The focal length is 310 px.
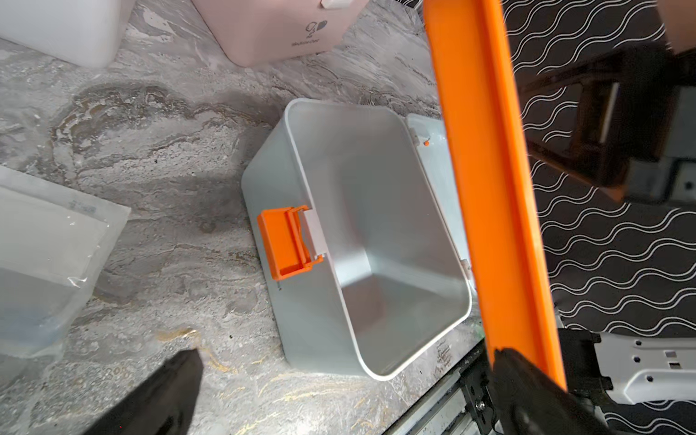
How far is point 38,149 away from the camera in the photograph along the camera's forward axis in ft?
0.805

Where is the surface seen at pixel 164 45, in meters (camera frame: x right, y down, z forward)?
(-0.206, -0.183, 0.337)

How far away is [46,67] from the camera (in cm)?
26.3

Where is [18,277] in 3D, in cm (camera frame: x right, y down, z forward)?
(-22.9, 3.9, 21.8)

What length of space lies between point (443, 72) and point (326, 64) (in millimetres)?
414

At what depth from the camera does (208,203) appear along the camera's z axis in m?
0.313

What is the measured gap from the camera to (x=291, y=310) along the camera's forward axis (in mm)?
281

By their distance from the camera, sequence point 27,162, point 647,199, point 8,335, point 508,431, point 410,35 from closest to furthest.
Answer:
point 508,431, point 647,199, point 8,335, point 27,162, point 410,35

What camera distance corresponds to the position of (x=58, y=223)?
23.8cm

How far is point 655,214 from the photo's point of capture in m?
0.546

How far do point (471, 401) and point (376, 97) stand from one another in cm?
46.9

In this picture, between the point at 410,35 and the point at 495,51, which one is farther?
the point at 410,35

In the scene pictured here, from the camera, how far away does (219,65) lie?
0.373m

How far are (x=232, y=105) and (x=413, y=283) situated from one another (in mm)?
295

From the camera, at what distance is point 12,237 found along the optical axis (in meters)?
0.222

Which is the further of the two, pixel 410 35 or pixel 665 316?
pixel 410 35

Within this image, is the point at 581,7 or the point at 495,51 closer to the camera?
the point at 495,51

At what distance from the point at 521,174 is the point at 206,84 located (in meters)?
0.353

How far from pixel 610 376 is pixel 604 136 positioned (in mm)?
341

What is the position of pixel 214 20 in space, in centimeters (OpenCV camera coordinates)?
(-16.1, -22.4, 36.0)

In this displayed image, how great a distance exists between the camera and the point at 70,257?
0.237 metres

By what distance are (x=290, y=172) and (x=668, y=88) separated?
230 mm

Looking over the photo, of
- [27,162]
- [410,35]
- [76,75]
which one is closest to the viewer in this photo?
[27,162]
